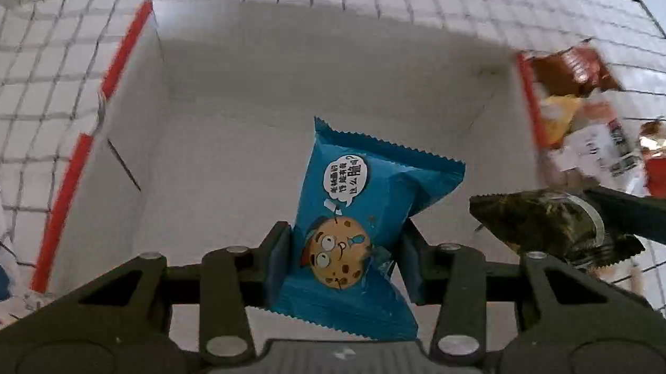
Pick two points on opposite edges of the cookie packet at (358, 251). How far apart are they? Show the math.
True span ≈ 6.5 cm
Edges: (336, 329), (390, 143)
Span in pixels = √((390 - 336)² + (329 - 143)²) = 194 px
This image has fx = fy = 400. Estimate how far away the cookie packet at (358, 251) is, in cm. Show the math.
Distance = focal length × true span / span in pixels = 400 × 6.5 / 194 = 13.4 cm
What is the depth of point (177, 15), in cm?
24.9
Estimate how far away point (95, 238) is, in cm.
19.1
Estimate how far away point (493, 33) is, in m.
0.429
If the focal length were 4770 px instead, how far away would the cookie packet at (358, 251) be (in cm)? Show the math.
Distance = focal length × true span / span in pixels = 4770 × 6.5 / 194 = 159.8 cm
